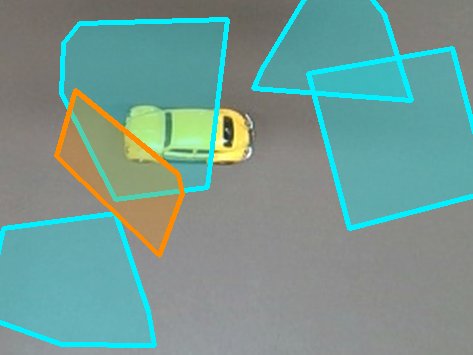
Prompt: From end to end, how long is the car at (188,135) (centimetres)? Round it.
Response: 11cm

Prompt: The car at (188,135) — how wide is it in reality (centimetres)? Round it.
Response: 4cm

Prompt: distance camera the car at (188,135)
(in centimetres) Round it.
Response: 54cm

